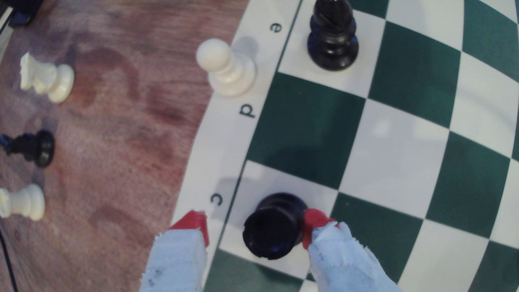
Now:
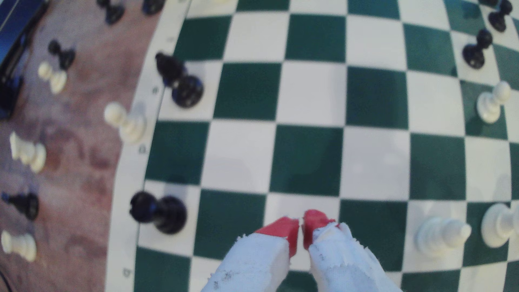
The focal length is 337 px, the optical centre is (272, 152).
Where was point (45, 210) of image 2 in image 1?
[64, 159]
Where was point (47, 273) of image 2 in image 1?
[59, 244]
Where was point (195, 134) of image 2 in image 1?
[340, 109]
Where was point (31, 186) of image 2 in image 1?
[46, 121]
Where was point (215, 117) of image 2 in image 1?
[372, 96]
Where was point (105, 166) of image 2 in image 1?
[175, 119]
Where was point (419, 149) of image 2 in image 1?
out of view
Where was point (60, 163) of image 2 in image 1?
[95, 97]
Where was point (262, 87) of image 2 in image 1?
[434, 75]
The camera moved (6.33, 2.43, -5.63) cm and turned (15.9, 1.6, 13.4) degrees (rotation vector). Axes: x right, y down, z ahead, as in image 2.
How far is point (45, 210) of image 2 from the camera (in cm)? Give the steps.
Same point in image 1: (64, 159)
Lens distortion: too large to triangulate
Depth by eye ≈ 18.6 cm
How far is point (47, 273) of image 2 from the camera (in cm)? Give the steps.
Same point in image 1: (59, 244)
Lens distortion: too large to triangulate
Depth by eye ≈ 17.2 cm
